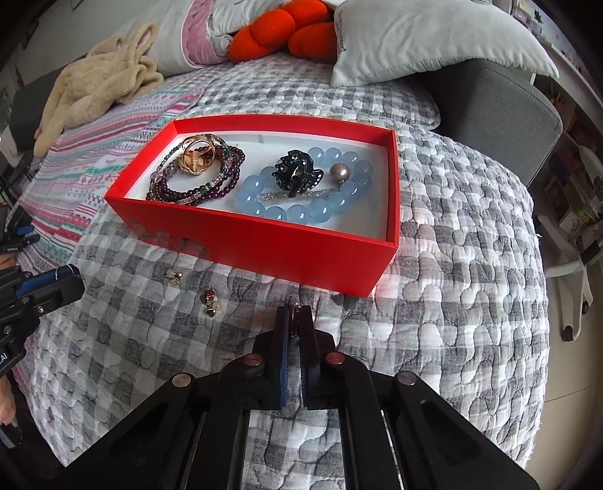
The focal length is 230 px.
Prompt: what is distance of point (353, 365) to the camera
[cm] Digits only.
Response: 7.4

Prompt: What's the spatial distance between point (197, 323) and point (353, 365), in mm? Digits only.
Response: 98

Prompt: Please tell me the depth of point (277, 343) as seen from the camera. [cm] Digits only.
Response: 8.7

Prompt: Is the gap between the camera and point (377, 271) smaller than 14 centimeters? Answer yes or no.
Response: yes

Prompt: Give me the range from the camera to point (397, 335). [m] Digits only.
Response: 0.119

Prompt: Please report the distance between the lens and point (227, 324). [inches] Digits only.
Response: 5.1

